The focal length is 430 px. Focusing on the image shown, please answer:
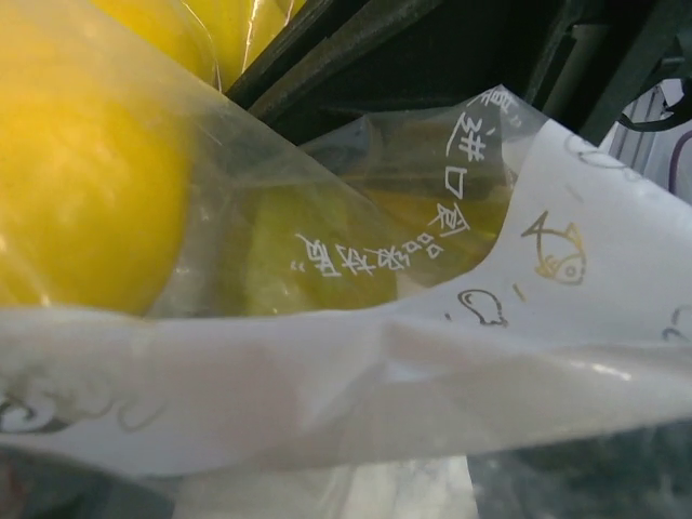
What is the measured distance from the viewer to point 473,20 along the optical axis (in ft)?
0.318

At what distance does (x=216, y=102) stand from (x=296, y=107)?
0.078 ft

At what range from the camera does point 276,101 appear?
4.18 inches

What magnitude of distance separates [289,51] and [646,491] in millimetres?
117

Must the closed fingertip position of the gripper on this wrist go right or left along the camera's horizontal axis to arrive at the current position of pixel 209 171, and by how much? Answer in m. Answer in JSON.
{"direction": "left", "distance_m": 0.032}

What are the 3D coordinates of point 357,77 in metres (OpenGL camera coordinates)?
(0.002, 0.046, -0.104)

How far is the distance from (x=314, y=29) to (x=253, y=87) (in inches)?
0.91

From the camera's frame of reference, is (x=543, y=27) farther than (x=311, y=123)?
No

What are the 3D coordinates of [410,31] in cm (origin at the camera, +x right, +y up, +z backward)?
(1.4, 5.3, -9.6)

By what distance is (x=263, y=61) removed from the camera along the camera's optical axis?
116 millimetres

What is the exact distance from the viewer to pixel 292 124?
111mm

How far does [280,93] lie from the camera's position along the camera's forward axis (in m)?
0.106

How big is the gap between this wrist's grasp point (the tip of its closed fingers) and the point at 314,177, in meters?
0.053

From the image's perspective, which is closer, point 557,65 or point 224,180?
point 557,65

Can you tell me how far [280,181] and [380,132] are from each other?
31 mm

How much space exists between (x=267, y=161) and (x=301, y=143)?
1.1 centimetres

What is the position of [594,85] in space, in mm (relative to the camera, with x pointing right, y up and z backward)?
(57, 42, -99)

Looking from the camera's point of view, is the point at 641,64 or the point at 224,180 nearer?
the point at 641,64

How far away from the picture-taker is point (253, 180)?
0.396ft

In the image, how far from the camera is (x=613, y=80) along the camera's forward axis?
95 mm

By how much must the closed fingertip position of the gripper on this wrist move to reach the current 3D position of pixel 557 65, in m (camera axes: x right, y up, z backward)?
(0.055, 0.064, 0.052)

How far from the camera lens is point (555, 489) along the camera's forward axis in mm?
72

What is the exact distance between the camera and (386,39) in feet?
0.318

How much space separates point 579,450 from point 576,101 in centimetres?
8.2
